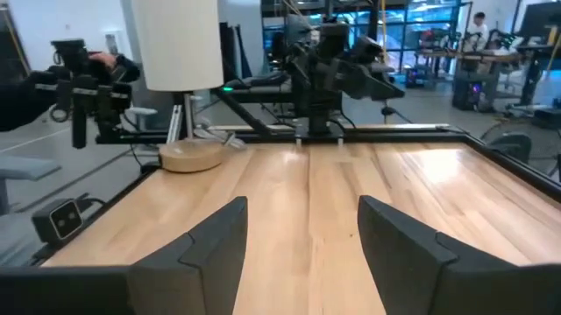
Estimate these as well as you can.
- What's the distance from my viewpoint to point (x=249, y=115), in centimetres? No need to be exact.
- Around 76 cm
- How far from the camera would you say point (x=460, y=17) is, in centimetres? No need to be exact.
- Around 436 cm
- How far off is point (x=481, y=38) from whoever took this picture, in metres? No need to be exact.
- Around 4.35 m
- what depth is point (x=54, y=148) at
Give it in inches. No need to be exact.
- Around 142 in
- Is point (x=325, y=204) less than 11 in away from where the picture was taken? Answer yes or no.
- No
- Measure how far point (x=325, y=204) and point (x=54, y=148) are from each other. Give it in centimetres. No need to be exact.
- Around 429 cm
